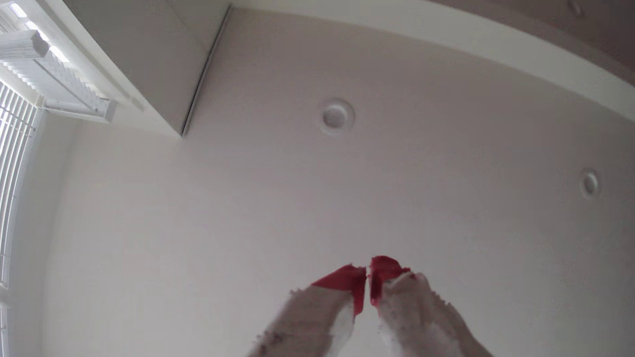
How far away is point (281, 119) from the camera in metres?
0.561

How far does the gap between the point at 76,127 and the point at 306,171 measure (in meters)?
0.392

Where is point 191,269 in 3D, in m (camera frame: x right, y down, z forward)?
(-0.170, 0.121, 0.528)

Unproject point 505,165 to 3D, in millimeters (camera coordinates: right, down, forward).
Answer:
(271, -20, 552)

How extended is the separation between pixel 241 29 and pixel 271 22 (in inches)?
1.82

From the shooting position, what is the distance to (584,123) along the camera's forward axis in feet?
1.862

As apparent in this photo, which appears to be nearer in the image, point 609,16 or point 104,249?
point 104,249

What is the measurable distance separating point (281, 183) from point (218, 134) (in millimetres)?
112

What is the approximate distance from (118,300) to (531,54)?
2.377 feet

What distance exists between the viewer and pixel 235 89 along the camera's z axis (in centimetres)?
56.9

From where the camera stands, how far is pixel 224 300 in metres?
0.521

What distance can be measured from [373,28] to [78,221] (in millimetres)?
543

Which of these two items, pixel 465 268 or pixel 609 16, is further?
pixel 609 16

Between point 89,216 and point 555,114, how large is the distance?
29.50 inches

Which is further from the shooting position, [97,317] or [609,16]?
[609,16]

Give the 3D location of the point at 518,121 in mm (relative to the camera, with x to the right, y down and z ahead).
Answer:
(302, -88, 565)

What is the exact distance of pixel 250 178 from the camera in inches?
21.57

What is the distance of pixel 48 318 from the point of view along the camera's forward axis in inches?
20.16

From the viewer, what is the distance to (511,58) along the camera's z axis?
568mm

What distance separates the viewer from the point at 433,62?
579 mm

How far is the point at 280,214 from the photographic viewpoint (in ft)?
1.771
